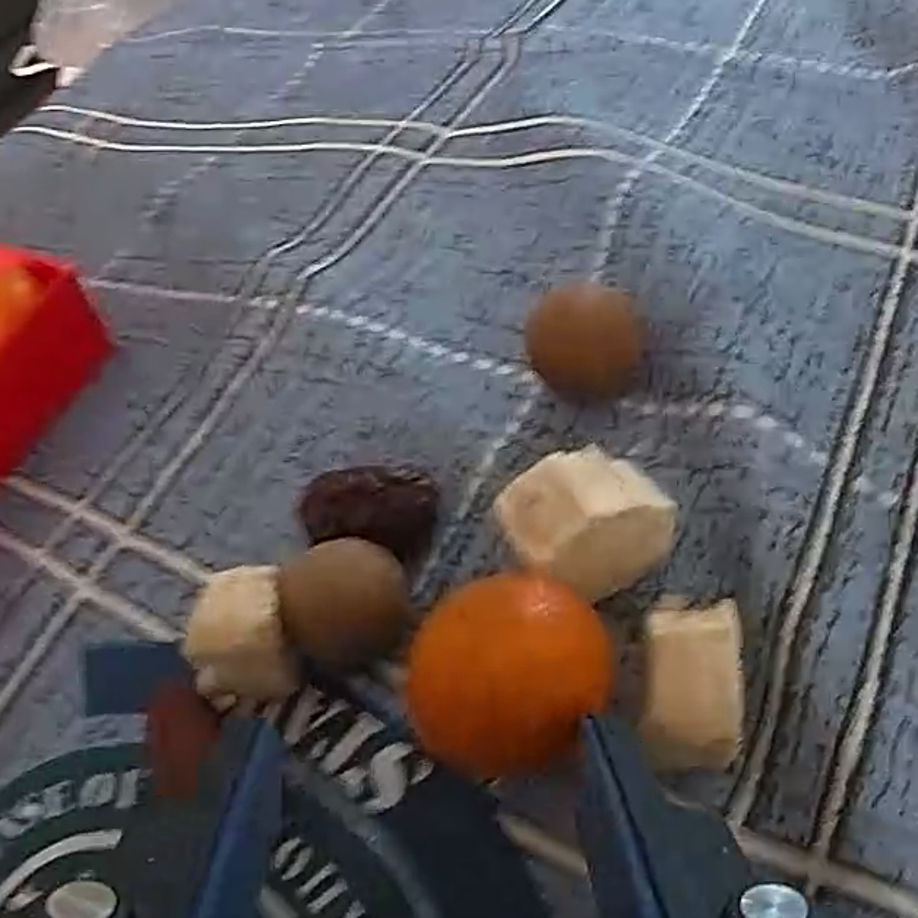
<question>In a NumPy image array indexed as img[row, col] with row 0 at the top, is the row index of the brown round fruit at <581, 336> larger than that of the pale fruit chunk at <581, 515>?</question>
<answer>no</answer>
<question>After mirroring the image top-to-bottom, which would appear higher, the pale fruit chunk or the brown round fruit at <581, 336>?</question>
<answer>the pale fruit chunk</answer>
